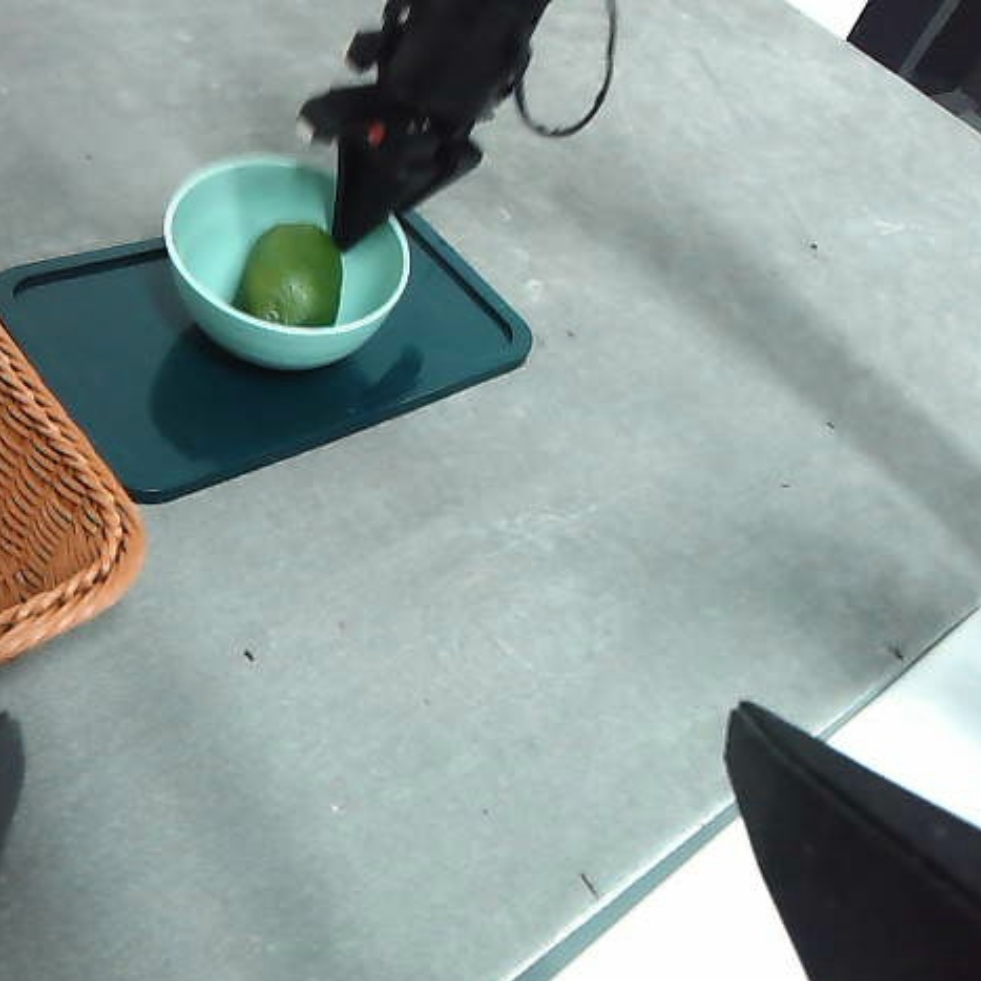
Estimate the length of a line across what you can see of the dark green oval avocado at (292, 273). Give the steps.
Actual size ≈ 4.8 cm
Edges: (247, 262), (341, 285)
Apparent size = sqrt((341 - 247)^2 + (285 - 262)^2) = 97 px
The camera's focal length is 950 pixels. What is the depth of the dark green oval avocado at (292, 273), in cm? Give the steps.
Depth = focal length * actual size / apparent size = 950 * 4.8 / 97 = 47.0 cm
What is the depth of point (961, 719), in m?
0.459
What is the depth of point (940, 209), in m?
0.792
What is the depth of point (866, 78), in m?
0.933
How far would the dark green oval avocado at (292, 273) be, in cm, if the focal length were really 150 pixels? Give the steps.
Depth = focal length * actual size / apparent size = 150 * 4.8 / 97 = 7.4 cm
